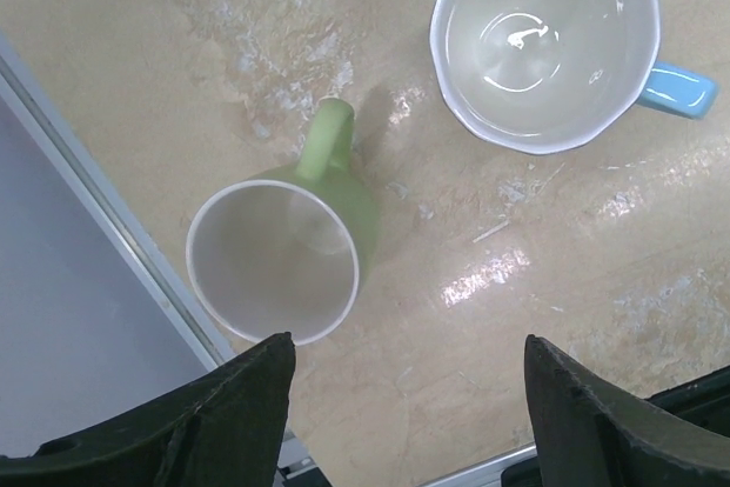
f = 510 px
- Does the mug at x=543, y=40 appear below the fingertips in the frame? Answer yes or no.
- No.
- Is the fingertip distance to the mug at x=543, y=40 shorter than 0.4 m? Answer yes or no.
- Yes.
